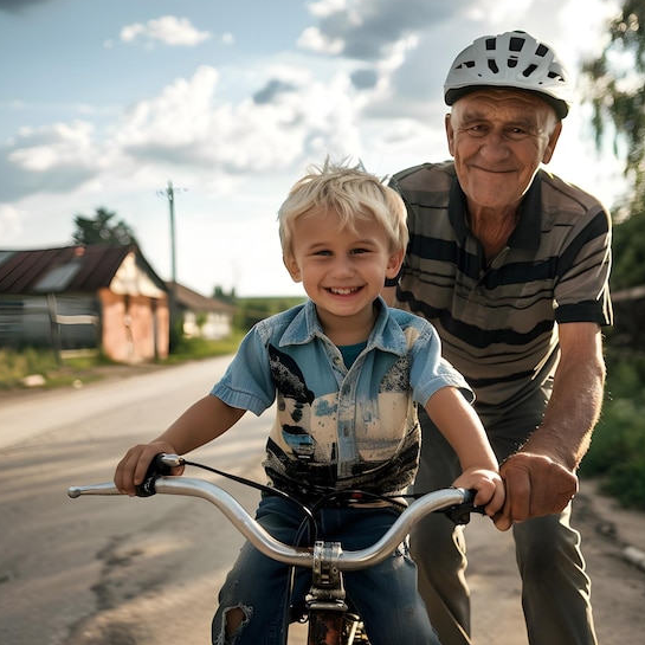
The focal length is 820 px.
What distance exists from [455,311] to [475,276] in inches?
6.1

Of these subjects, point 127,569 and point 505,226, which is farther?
point 127,569

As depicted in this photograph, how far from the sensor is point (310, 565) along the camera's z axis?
164 centimetres

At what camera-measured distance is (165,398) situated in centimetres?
1314

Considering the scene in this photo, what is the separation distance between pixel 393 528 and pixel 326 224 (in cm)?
81

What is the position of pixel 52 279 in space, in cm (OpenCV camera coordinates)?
(-827, -131, 2543)

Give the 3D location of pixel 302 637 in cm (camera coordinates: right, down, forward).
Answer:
(-9, 140, 364)

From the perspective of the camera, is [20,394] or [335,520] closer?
[335,520]

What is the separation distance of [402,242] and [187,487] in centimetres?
92

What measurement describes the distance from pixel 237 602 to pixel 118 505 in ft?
15.0

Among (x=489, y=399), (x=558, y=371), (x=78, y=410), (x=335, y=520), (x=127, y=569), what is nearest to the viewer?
(x=335, y=520)

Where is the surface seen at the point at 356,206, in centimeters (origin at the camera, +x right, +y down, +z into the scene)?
(9, -29, 205)

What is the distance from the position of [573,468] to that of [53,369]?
58.5 feet

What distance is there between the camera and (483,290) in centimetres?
294

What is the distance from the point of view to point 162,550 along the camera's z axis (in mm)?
4857

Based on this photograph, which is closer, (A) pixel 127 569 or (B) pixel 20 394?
(A) pixel 127 569

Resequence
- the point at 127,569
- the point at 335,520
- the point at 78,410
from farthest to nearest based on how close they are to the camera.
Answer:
the point at 78,410, the point at 127,569, the point at 335,520

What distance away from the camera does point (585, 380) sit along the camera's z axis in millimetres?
2451

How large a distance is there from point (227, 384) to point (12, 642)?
2135 millimetres

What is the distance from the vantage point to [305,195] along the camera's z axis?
2106mm

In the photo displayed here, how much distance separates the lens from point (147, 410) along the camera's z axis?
1141 centimetres

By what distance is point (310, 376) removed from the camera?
2.13 metres

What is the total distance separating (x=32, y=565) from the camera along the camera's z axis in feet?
14.9
